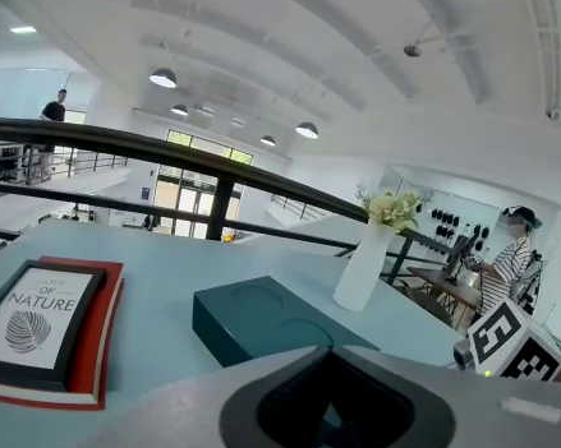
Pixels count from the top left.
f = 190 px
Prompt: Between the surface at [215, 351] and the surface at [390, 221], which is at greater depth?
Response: the surface at [390, 221]

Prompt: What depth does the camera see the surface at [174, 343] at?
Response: 24 centimeters

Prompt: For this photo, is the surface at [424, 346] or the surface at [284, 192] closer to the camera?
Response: the surface at [424, 346]

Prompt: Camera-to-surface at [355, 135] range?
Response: 456 centimeters

